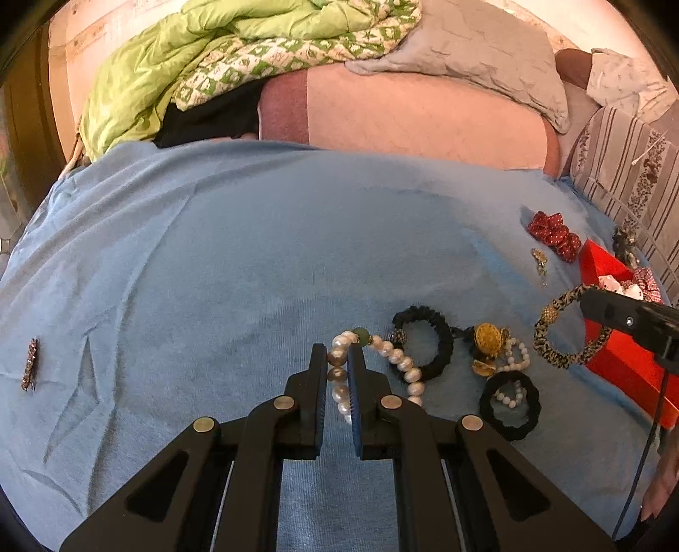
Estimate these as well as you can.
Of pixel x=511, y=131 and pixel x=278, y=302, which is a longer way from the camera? pixel x=511, y=131
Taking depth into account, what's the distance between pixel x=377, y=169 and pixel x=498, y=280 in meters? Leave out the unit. 0.256
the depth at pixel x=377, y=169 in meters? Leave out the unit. 0.385
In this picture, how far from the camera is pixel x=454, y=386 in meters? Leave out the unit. 0.159
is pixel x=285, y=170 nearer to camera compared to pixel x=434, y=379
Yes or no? No
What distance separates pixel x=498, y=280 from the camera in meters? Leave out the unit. 0.232
